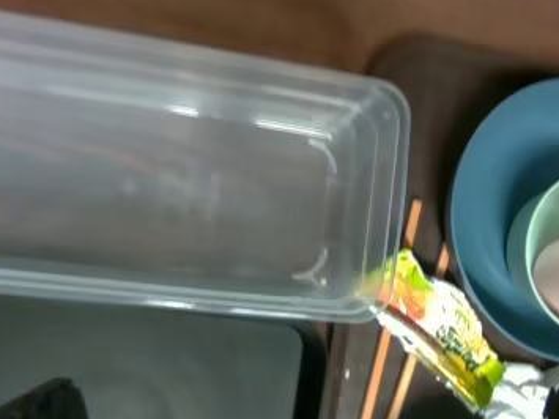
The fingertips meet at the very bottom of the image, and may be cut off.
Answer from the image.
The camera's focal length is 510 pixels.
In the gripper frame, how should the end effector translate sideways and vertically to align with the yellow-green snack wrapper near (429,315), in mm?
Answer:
83 mm right / 150 mm down
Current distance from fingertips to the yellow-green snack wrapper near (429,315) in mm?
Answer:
292 mm
